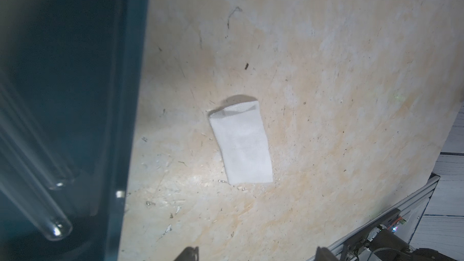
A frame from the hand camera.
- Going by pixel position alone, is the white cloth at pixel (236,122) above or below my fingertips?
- above
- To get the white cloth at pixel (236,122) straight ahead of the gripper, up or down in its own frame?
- up
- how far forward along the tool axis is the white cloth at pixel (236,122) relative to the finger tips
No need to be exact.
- 0.09 metres
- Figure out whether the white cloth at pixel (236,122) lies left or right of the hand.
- left
